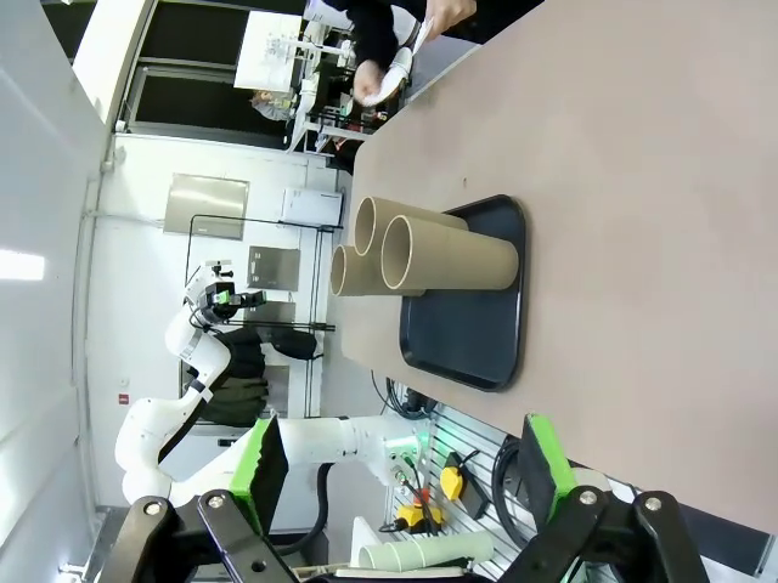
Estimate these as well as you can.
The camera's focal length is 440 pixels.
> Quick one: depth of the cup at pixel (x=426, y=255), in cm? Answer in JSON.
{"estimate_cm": 47.9}
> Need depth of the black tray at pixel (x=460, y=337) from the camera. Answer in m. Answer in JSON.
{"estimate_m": 0.661}
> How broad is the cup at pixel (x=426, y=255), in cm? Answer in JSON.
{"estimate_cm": 7.1}
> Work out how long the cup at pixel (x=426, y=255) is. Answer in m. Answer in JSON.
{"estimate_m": 0.172}
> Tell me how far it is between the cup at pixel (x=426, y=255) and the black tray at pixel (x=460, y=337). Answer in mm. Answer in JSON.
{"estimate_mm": 220}
